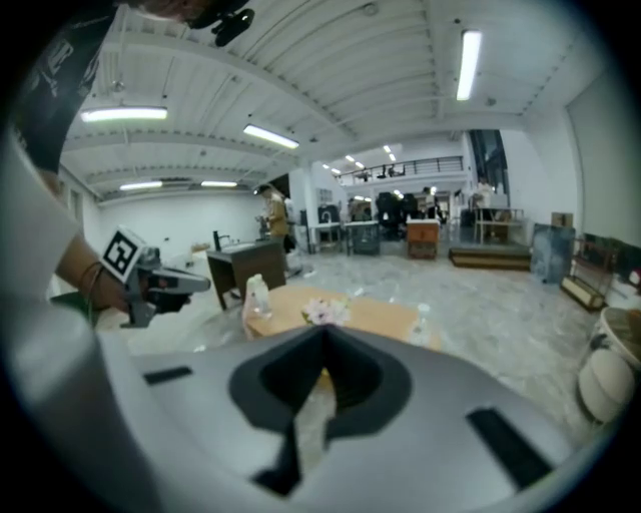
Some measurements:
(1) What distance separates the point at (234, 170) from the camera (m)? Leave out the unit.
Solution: 4.18
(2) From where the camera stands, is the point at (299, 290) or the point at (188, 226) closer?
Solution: point at (299, 290)
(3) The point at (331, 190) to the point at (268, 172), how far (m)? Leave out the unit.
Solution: 2.65
